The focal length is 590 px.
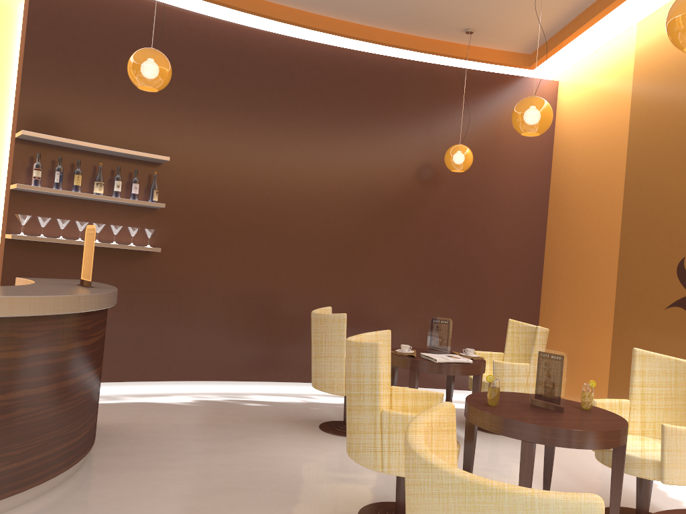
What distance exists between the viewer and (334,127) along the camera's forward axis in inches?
257

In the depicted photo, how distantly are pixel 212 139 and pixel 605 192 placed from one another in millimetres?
3936

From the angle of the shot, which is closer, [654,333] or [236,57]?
[654,333]

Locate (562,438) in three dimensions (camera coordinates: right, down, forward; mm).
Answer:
(1085, 896, 2938)

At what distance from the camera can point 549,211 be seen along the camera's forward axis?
6.95m

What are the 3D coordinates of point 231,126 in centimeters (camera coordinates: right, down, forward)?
(-115, -135, 613)

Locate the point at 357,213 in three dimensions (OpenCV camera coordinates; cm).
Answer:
(16, -49, 659)

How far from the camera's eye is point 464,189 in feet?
22.4

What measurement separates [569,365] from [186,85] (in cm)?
483

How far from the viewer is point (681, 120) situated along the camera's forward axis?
15.6 feet

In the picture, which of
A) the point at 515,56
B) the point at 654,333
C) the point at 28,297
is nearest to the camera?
the point at 28,297

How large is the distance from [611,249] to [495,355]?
1.49m

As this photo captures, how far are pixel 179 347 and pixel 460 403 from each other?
3.08 m

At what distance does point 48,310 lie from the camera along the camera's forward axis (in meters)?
3.04

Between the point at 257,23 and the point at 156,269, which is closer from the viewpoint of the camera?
the point at 156,269

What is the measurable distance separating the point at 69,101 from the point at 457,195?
412cm

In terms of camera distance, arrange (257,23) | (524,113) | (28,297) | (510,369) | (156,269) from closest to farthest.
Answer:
(28,297) < (524,113) < (510,369) < (156,269) < (257,23)

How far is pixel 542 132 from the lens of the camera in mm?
4413

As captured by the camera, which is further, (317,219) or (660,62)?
(317,219)

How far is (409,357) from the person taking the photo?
496 cm

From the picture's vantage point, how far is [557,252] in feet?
21.8

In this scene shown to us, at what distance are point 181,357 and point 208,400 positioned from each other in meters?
0.57

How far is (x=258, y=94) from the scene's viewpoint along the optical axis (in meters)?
6.24
